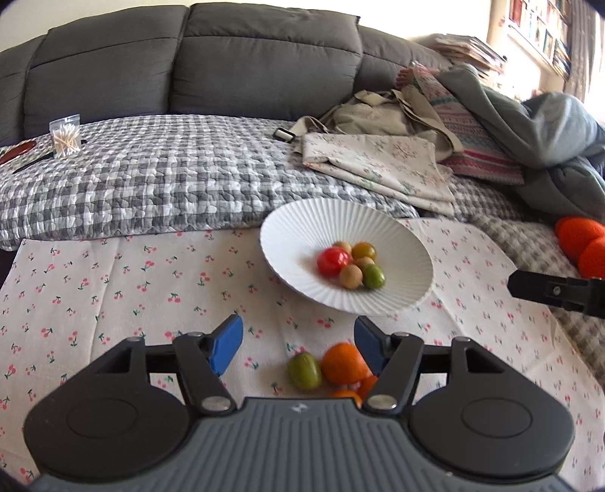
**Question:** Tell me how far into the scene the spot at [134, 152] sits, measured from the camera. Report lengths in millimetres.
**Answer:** ~408 mm.

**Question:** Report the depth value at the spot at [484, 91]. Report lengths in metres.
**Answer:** ~0.516 m.

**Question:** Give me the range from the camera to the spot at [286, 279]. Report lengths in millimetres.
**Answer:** ~274 mm.

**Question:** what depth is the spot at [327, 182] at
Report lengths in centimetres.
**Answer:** ~44.5 cm.

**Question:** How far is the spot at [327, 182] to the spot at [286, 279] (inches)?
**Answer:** ~9.0 in.

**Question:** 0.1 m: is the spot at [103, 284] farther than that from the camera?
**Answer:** Yes.

